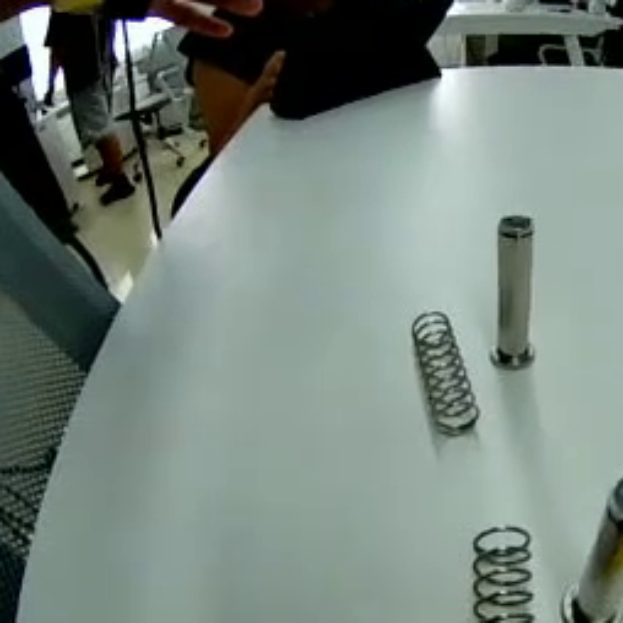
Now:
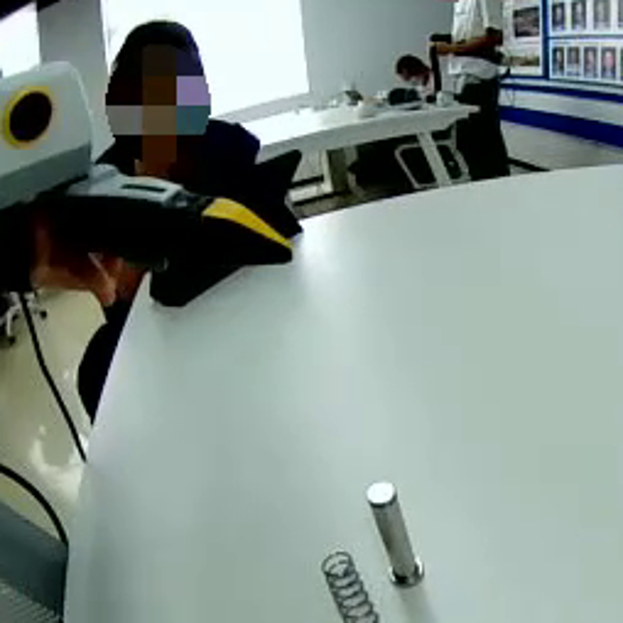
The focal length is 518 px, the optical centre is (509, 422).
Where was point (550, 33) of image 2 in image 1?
out of view
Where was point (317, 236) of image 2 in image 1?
[453, 85]
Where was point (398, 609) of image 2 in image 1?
[494, 392]
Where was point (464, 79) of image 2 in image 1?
out of view
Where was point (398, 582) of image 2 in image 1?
[501, 362]
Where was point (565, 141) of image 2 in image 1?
out of view
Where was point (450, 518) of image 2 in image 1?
[573, 318]
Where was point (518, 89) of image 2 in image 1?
out of view
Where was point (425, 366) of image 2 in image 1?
[563, 188]
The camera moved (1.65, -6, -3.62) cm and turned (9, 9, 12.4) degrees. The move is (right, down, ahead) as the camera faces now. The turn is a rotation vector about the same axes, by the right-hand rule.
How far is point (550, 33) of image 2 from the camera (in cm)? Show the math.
In image 1: out of view, so can't triangulate
Estimated depth ≈ 288.1 cm
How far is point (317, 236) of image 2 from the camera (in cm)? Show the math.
In image 1: (453, 85)
Lens distortion: too large to triangulate
Estimated depth ≈ 61.7 cm
